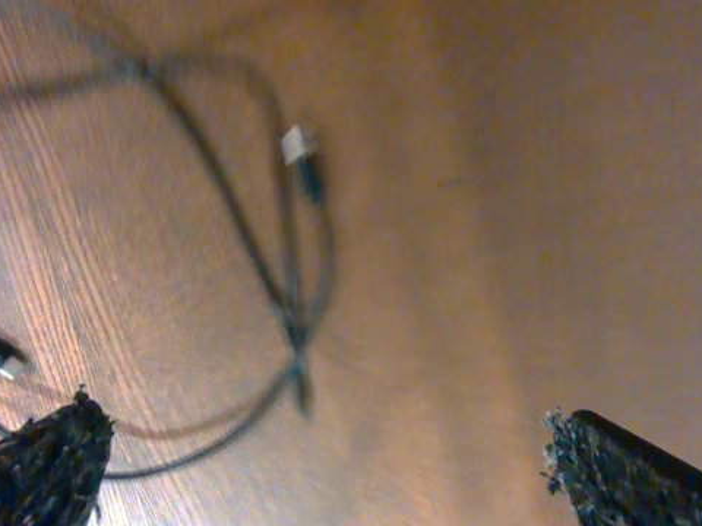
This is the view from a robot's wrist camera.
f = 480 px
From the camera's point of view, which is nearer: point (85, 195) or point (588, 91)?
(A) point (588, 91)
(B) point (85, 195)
B
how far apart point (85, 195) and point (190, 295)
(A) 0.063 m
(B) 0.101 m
A
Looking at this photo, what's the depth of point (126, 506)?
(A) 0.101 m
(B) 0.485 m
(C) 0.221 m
C
